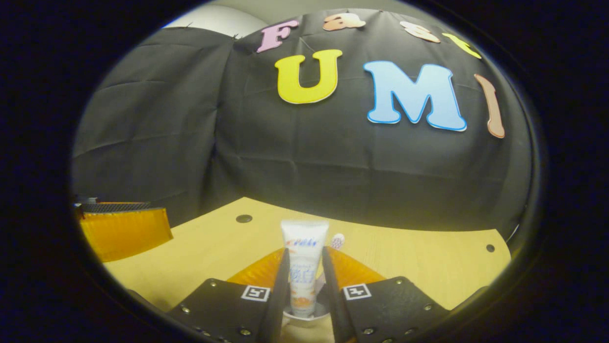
Which one is more distant from the lens: the toothpaste at (304, 262) or the spot at (404, 187)?
A: the toothpaste at (304, 262)
B: the spot at (404, 187)
Answer: B
the depth at the spot at (334, 95)?
A: 514mm
B: 930mm
Answer: A
How far from the camera would you say the spot at (419, 201) is?
A: 715mm
B: 1247mm
C: 410mm
D: 235mm
Answer: C
Compute the depth of the spot at (275, 137) in camera coordinates.
A: 303mm
B: 643mm
Answer: B
How far away does the spot at (278, 145) sit from the point where this was shot?
A: 1917mm
B: 639mm
C: 1107mm
D: 3320mm
Answer: B
How far from the camera would you say the spot at (348, 235) is?
A: 39mm
B: 82mm
C: 173mm
D: 363mm
Answer: D
What's the depth to the spot at (189, 245)?
A: 513mm
B: 258mm
Answer: B
How far off is the toothpaste at (304, 262) from the spot at (189, 245)?
A: 611mm
B: 91mm
C: 172mm
D: 324mm
Answer: D
